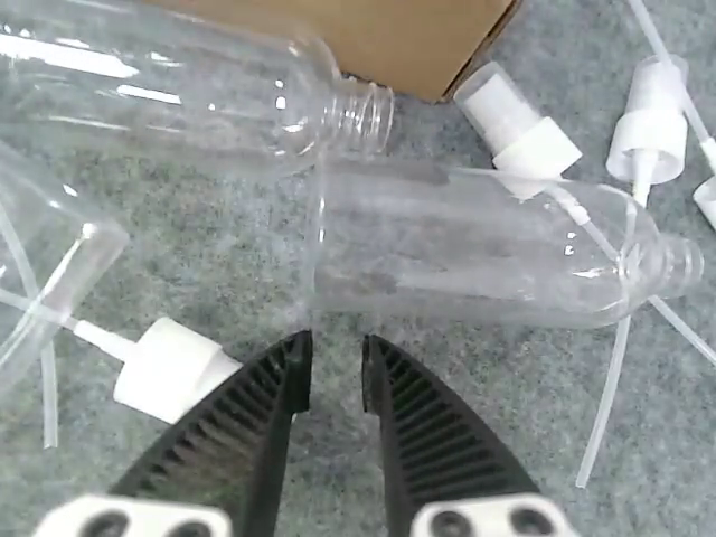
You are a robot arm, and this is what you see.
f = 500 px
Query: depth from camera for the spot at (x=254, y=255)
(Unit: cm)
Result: roughly 14.7cm
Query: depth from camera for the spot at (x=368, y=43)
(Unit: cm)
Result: roughly 15.4cm
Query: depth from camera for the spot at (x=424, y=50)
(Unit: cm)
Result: roughly 15.3cm
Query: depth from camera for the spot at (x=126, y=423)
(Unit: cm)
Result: roughly 13.3cm
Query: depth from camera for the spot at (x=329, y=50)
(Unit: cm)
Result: roughly 16.0cm
